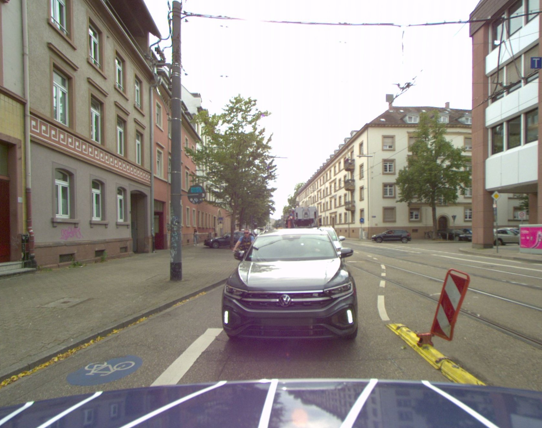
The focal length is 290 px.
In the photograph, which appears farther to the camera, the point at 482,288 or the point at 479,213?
the point at 479,213

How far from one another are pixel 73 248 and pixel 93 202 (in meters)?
2.56

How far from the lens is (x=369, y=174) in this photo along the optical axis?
128 feet

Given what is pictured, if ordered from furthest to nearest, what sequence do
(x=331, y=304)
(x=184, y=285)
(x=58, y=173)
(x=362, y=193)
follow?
(x=362, y=193) > (x=58, y=173) > (x=184, y=285) > (x=331, y=304)

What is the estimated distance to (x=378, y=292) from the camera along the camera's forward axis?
7290mm

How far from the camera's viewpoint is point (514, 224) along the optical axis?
40.7 meters

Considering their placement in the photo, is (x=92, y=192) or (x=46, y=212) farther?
(x=92, y=192)

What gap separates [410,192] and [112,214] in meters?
30.6

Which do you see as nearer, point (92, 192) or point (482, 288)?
point (482, 288)

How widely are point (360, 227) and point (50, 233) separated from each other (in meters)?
38.7

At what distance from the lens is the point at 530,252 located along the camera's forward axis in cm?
1480

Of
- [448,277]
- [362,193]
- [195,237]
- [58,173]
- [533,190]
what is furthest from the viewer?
[362,193]

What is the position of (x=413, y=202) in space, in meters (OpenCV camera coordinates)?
(18.94, -1.44, 38.79)

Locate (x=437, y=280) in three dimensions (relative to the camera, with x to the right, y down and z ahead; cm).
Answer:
(518, 208, 889)

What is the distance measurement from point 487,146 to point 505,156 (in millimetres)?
1829

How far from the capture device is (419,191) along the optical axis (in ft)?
104

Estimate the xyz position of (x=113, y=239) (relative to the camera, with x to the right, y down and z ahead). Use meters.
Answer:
(-7.45, 1.25, 14.01)

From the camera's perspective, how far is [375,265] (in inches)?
490

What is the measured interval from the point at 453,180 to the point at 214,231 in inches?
1194

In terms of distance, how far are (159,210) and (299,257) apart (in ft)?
57.8

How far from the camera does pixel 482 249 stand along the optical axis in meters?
19.1

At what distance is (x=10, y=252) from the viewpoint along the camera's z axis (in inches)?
332

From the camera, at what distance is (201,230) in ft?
110
